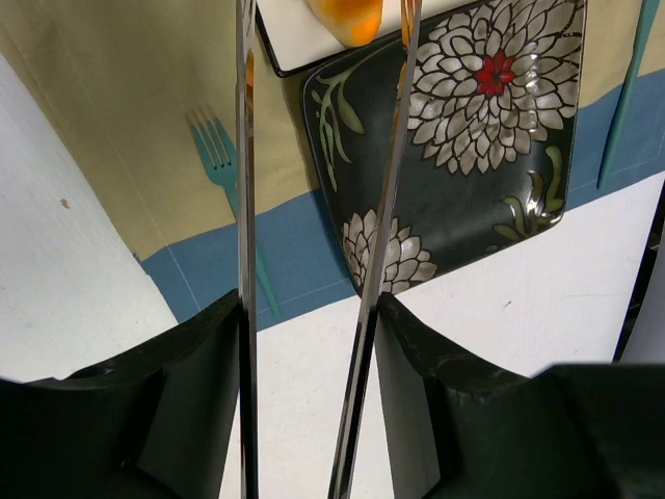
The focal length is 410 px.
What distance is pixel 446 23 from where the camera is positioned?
0.793 ft

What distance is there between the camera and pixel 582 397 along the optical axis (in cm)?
3.3

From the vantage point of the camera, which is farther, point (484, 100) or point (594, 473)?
point (484, 100)

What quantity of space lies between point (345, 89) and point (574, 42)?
156 millimetres

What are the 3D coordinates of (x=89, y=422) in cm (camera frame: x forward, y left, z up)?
(5.2, 3.0, -2.2)

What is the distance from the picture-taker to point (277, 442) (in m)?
0.454

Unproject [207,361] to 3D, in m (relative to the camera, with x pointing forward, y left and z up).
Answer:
(0.099, 0.029, -0.026)

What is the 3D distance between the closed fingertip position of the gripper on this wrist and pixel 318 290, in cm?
20.0

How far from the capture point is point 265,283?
0.330 metres

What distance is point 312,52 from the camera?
0.749 ft

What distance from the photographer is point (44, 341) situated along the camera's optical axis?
306mm

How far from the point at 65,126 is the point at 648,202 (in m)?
0.505

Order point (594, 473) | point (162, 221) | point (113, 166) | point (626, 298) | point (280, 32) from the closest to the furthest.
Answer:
point (594, 473) → point (280, 32) → point (113, 166) → point (162, 221) → point (626, 298)

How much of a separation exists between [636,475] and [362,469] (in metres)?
0.575

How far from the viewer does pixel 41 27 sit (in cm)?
20.4

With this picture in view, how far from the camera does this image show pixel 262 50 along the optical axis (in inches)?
9.17

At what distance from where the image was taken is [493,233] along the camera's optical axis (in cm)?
34.4

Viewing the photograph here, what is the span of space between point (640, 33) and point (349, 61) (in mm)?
233

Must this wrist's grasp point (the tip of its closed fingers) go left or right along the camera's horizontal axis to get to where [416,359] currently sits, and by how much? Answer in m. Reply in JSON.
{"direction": "right", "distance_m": 0.024}

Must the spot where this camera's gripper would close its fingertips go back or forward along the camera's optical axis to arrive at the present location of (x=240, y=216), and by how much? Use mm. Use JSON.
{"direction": "forward", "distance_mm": 120}

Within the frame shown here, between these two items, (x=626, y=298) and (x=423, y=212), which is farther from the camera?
(x=626, y=298)

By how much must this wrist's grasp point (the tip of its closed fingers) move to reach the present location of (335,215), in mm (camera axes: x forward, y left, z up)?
(138, -13, 43)

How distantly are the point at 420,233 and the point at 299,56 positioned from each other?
167mm

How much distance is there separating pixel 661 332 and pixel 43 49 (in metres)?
0.662

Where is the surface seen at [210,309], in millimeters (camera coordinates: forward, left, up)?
(122, 34, -17)

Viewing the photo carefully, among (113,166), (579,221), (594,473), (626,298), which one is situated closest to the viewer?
(594,473)
